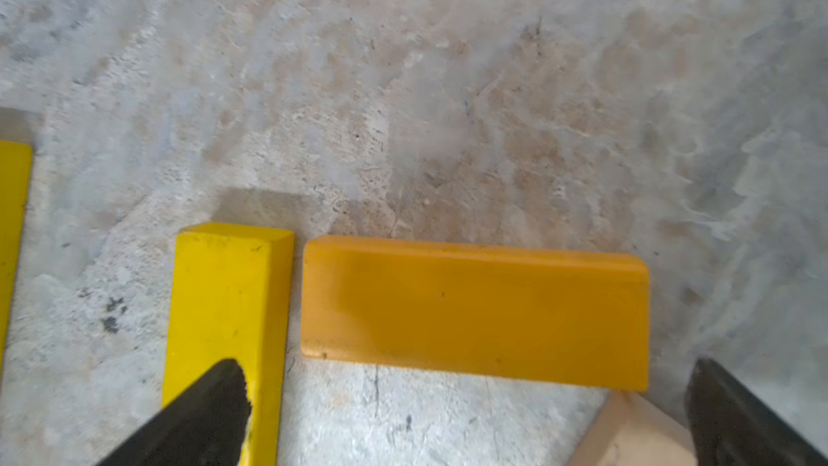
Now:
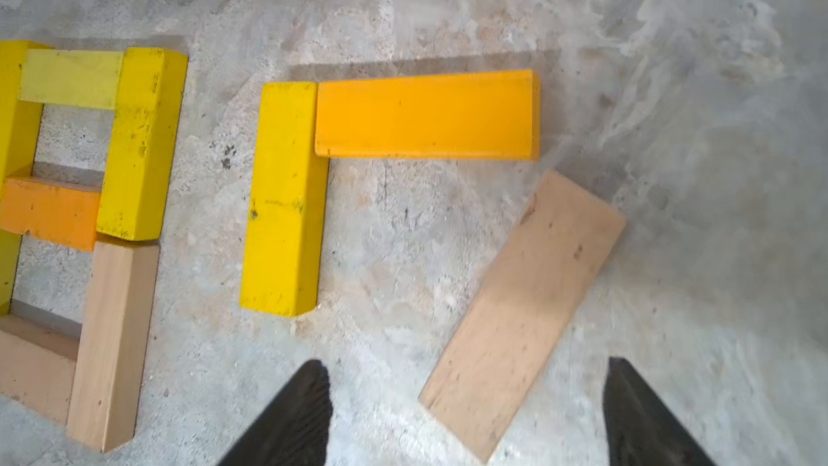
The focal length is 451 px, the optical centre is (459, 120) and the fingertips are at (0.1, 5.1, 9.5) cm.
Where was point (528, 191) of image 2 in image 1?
[585, 406]
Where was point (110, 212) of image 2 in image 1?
out of view
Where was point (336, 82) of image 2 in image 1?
[317, 237]
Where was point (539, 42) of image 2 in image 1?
[603, 204]
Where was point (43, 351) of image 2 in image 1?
out of view
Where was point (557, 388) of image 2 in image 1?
out of view
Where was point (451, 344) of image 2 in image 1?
out of view
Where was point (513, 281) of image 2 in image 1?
out of view
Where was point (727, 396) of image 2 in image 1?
out of view
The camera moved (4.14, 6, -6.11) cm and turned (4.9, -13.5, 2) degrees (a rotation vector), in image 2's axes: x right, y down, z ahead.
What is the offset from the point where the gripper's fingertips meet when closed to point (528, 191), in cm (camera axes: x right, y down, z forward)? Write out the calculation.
Same point in image 1: (585, 406)
Lens distortion: small
Without the rotation = (585, 406) rotated by (-4.9, 13.5, -2) degrees = (736, 492)
Shift in y = 492 − 191 = 301 px
Pixels from centre = 492 − 120 = 372 px
Depth = (focal length × move down − pixels from centre × move ahead) / shift = (451 × 6 − 372 × (-6.11)) / 301 = (2706 − (-2272.92)) / 301 = 4978.92 / 301 = 16.5 cm
Right of the camera ≈ 2.5 cm
Down from the camera ≈ 2.4 cm
Offset = (right, down, depth) − fingertips = (2.5, 2.4, 16.5) − (0.1, 5.1, 9.5) = (2.4, -2.7, 7.0) cm
Between the fingers? no
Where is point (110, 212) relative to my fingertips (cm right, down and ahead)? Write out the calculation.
Same point in image 1: out of view, so can't triangulate
Depth ≈ 23.0 cm
Right of the camera ≈ -17.8 cm
Down from the camera ≈ 4.3 cm
Offset = (right, down, depth) − fingertips = (-17.8, 4.3, 23.0) − (0.1, 5.1, 9.5) = (-17.9, -0.8, 13.5) cm
Between the fingers? no
